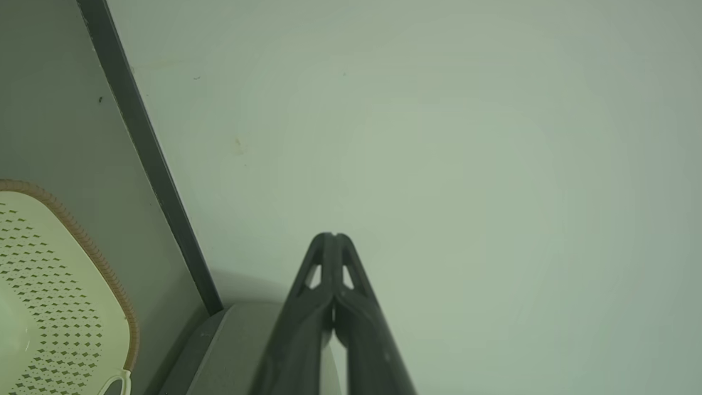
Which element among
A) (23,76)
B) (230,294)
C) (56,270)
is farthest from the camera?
(230,294)

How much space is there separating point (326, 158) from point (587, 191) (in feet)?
1.43

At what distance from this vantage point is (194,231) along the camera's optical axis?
71.3 centimetres

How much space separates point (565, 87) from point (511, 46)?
0.10 metres

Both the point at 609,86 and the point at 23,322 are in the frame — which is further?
the point at 609,86

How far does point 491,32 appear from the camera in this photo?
514mm

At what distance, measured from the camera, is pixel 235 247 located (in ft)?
2.38

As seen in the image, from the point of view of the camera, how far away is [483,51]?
527mm

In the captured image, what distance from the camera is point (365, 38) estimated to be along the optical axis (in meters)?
0.55

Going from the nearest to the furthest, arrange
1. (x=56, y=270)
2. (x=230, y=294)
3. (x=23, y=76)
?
(x=56, y=270) → (x=23, y=76) → (x=230, y=294)

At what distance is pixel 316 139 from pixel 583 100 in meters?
0.41

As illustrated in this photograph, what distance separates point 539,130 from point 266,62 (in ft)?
1.44

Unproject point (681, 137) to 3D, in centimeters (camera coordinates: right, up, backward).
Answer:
(46.5, 8.4, -50.1)

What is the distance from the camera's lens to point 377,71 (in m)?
0.57

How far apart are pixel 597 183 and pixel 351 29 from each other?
455 millimetres

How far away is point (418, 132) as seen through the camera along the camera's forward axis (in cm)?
59.0

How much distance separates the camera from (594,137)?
539 millimetres

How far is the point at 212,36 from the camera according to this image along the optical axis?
0.55 m

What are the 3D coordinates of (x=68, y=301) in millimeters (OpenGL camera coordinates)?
(-340, -124, -374)

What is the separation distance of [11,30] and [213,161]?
0.33 m

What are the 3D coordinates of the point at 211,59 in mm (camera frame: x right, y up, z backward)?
(-226, 225, -565)

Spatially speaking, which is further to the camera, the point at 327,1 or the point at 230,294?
the point at 230,294

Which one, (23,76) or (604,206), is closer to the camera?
(23,76)
